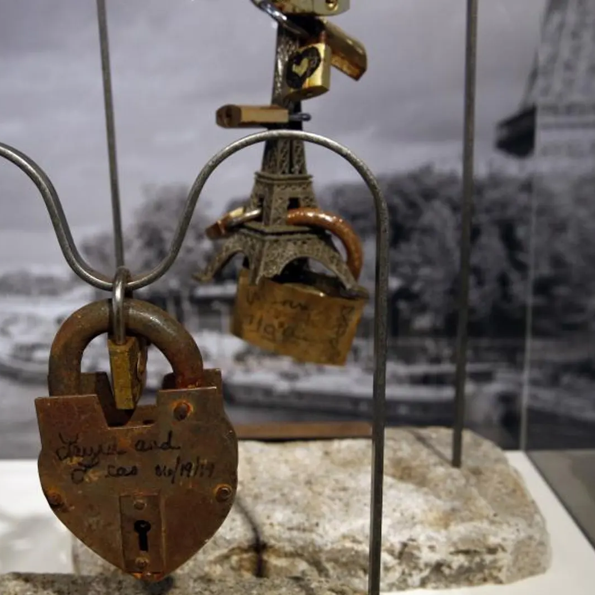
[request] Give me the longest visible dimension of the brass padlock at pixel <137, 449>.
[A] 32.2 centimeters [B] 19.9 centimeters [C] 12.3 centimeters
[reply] [C]
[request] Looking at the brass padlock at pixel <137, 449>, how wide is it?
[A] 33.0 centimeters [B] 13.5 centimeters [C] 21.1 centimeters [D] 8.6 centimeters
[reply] [D]
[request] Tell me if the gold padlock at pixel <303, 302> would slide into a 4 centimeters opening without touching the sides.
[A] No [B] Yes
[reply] [A]
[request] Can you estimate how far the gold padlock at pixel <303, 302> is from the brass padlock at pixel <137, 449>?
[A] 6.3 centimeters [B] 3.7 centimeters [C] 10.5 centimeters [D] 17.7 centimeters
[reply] [D]
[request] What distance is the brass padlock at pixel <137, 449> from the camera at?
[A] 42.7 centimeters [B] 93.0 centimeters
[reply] [A]
